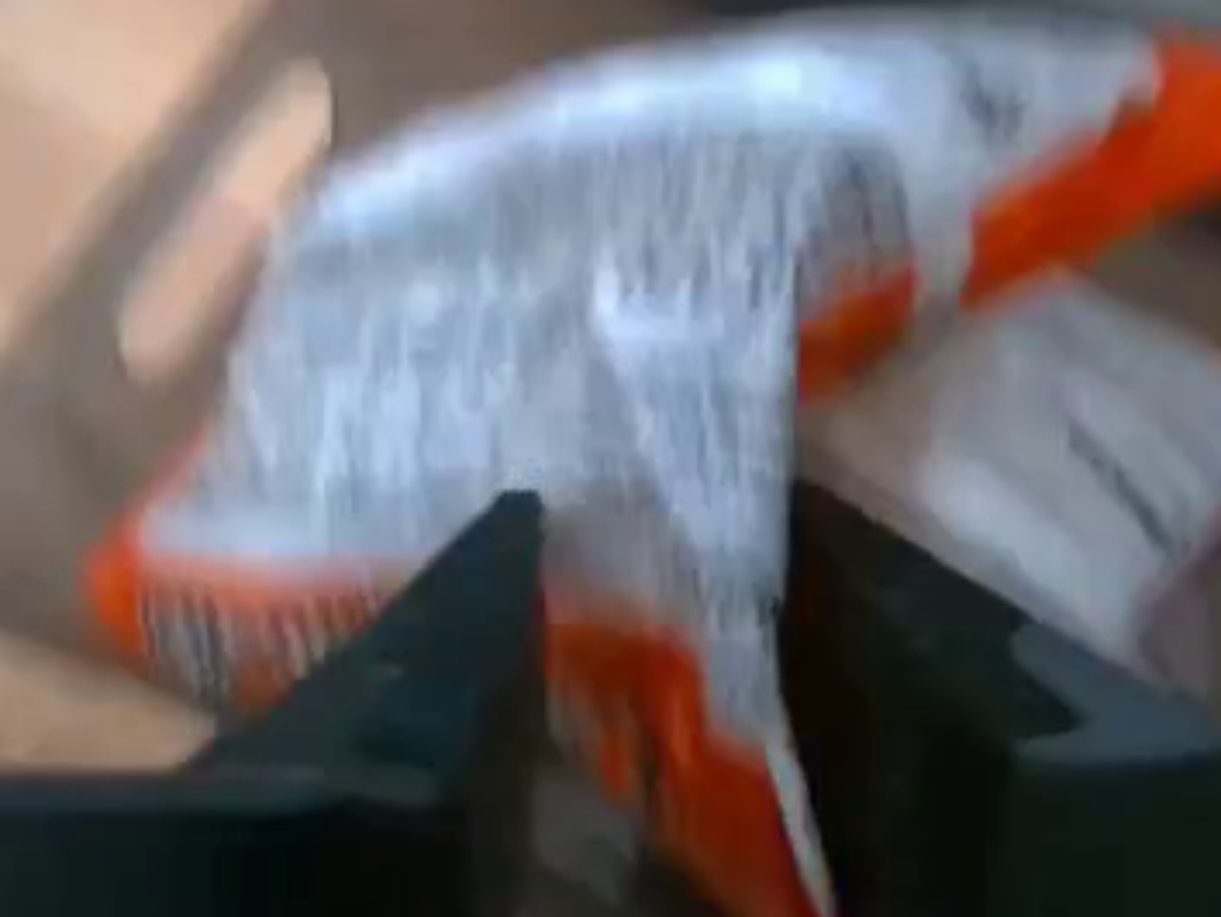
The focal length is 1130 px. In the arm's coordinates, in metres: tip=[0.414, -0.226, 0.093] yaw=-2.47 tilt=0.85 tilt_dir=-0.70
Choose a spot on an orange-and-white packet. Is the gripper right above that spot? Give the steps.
Orange-and-white packet: pixel (615, 346)
Where the gripper would land: (647, 550)
Offset right in the image ≈ -0.001 m
Offset up in the image ≈ 0.017 m
Image right, in the arm's axes = (cos(yaw), sin(yaw)) = (cos(-2.47), sin(-2.47)) = (-0.783, -0.622)
Image up, in the arm's axes = (-sin(yaw), cos(yaw)) = (0.622, -0.783)
Move = offset right × image right + offset up × image up = -0.001 × (-0.783, -0.622) + 0.017 × (0.622, -0.783) = (0.011, -0.013) m
New position = tip + move = (0.414, -0.226) + (0.011, -0.013) = (0.425, -0.239) m
Distance to move = √(0.011² + (-0.013)²) = 0.017 m
Lined up (within 0.02 m)? 0.017 < 0.02, so yes
